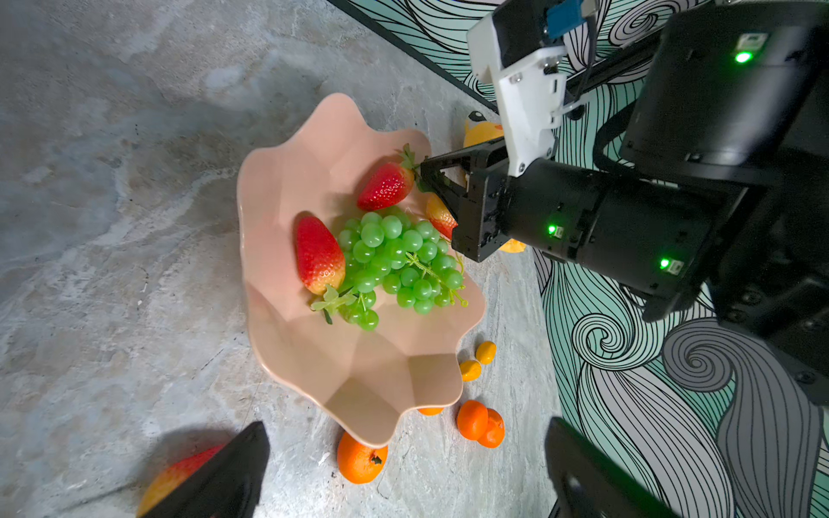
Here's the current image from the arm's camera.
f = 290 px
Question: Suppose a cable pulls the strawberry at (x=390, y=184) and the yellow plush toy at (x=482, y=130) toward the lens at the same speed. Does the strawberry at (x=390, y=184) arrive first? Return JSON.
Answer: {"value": "yes"}

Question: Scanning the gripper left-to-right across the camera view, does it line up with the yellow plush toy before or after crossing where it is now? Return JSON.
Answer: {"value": "after"}

